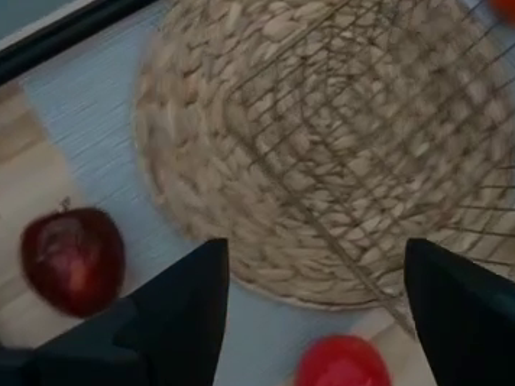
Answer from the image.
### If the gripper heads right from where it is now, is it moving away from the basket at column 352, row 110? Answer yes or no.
no

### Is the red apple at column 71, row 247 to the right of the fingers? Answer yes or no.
no

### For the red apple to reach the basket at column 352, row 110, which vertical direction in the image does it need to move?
up

